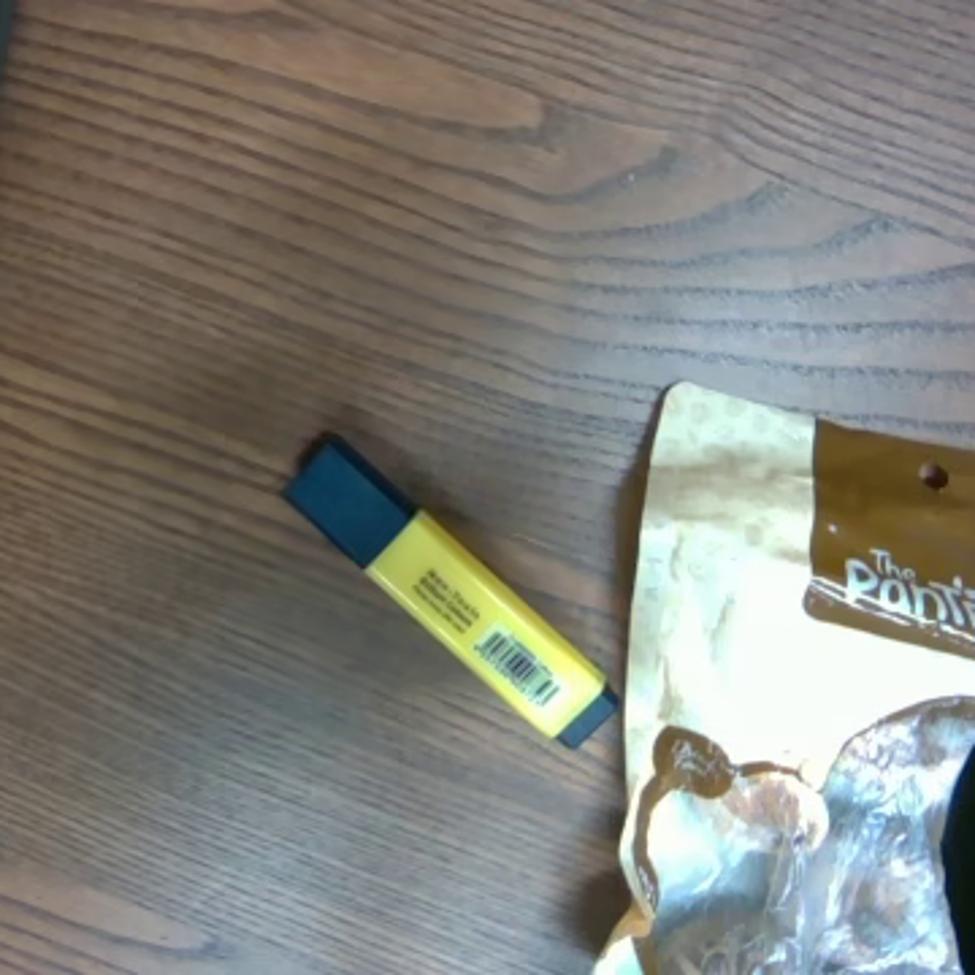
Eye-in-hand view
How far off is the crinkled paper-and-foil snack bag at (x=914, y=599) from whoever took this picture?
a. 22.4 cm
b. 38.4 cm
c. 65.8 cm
a. 22.4 cm

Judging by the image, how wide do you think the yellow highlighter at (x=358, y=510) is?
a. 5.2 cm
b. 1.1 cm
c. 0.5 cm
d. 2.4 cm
d. 2.4 cm

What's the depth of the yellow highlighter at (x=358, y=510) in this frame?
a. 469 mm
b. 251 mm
b. 251 mm

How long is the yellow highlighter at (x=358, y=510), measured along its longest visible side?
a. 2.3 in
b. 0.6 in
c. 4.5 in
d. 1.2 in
c. 4.5 in

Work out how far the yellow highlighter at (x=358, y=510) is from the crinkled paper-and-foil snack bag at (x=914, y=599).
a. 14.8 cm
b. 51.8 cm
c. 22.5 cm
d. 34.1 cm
a. 14.8 cm

